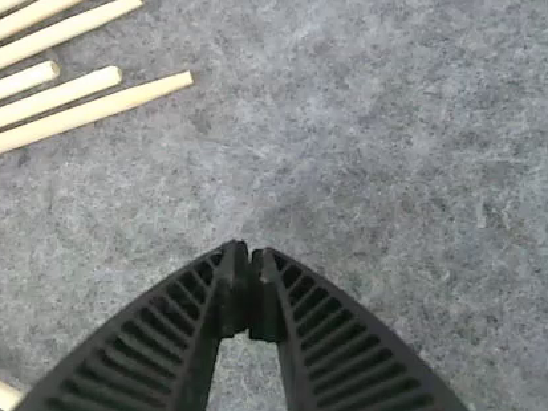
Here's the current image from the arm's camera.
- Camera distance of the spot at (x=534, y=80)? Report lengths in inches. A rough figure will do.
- 6 inches
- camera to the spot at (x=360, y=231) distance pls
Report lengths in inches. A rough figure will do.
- 6 inches
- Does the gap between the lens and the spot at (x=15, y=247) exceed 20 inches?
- no
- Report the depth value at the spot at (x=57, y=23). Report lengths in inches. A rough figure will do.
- 8 inches
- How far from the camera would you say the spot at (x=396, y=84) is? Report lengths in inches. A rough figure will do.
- 7 inches
